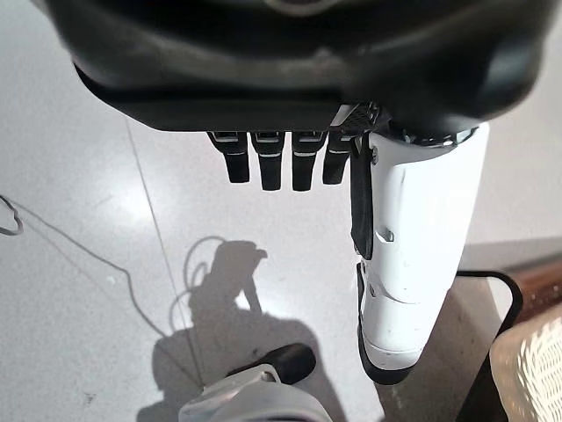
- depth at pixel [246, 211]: 25.9 inches
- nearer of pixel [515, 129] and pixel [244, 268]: Pixel [244, 268]
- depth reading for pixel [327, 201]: 27.6 inches
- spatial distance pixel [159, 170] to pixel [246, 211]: 8.6 inches
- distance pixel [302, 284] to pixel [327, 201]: 8.2 inches
